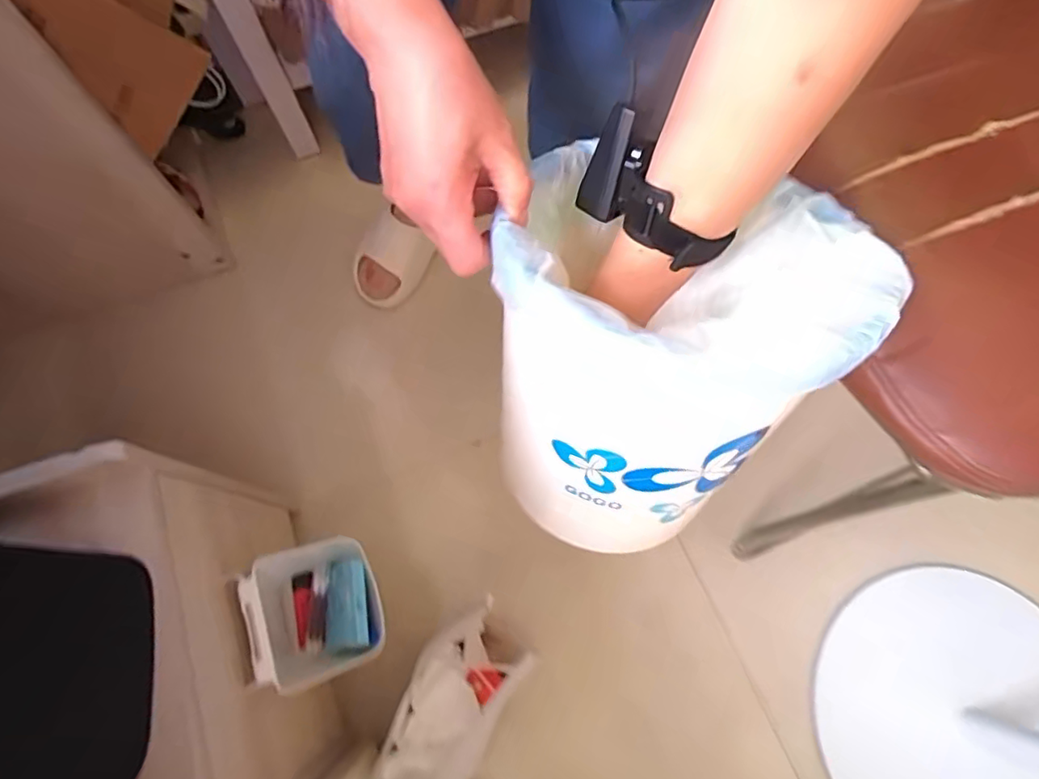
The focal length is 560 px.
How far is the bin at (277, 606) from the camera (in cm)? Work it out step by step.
Opposite edges: (246, 632), (380, 597)
Physical size ≈ 13.9 cm
Apparent size = √((380 − 246)² + (632 − 597)²) = 138 px
Depth = focal length × physical size ÷ apparent size = 560 × 13.9 ÷ 138 = 56.4 cm
